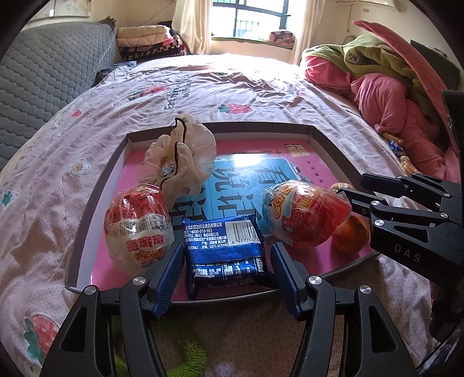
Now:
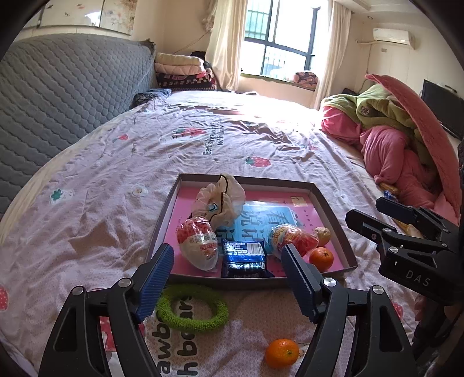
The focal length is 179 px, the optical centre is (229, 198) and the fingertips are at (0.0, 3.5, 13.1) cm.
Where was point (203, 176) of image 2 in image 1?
[159, 130]
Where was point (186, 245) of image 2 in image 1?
[110, 241]
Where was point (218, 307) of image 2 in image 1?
[186, 352]
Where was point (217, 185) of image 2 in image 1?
[173, 134]
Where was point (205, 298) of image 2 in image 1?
[166, 334]
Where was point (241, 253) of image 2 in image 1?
[216, 243]
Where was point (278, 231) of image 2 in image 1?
[281, 195]
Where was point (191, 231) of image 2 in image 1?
[116, 214]
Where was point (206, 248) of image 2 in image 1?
[139, 246]
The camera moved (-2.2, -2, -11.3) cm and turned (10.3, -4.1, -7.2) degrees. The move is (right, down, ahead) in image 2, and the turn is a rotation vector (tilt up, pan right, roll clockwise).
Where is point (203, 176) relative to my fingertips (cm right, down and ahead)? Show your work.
Same point in image 1: (159, 130)
Lens distortion: too large to triangulate
Estimated depth ≈ 37.0 cm
Right of the camera ≈ -5.3 cm
Down from the camera ≈ -4.7 cm
From the fingertips = (right, down, depth) - fingertips = (-5.3, -4.7, 37.0) - (0.0, 3.5, 13.1) = (-5.3, -8.2, 23.9) cm
Is that point where the fingertips would close? no
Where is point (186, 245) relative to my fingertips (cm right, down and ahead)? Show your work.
Same point in image 1: (110, 241)
Lens distortion: too large to triangulate
Estimated depth ≈ 21.1 cm
Right of the camera ≈ -5.3 cm
Down from the camera ≈ 5.8 cm
From the fingertips = (right, down, depth) - fingertips = (-5.3, 5.8, 21.1) - (0.0, 3.5, 13.1) = (-5.3, 2.3, 8.0) cm
Is that point where the fingertips would close? no
